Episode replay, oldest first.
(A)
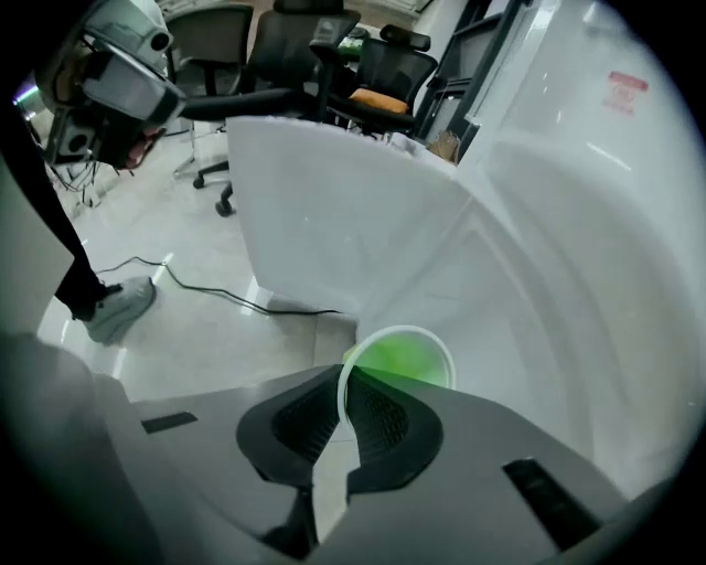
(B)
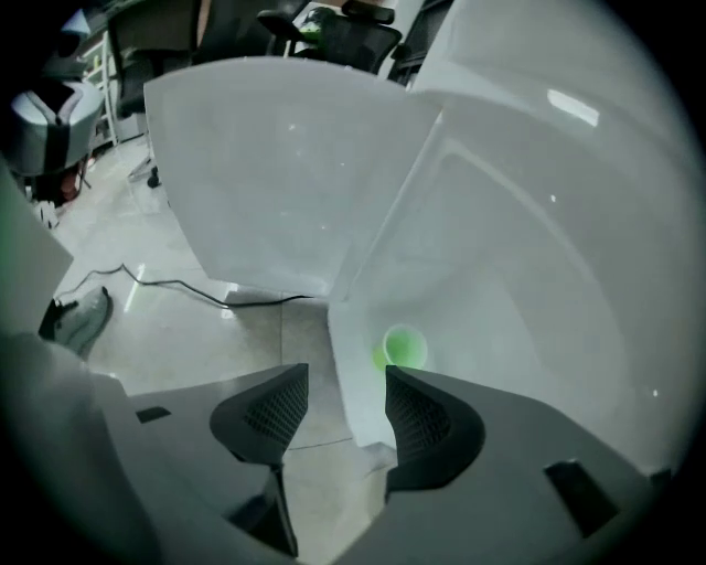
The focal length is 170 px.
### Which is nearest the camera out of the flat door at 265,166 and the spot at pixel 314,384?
flat door at 265,166

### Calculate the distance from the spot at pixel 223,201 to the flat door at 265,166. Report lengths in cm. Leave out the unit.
8.1

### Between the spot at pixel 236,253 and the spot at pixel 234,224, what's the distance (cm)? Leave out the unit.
5.8

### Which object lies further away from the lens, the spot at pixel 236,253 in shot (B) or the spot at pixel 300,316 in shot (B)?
spot at pixel 300,316 in shot (B)

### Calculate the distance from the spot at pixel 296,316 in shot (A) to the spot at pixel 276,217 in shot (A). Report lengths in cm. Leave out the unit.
26.8

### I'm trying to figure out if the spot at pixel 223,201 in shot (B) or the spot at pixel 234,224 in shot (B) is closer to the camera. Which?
spot at pixel 223,201 in shot (B)

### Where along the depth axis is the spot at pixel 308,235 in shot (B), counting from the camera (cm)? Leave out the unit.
24.2

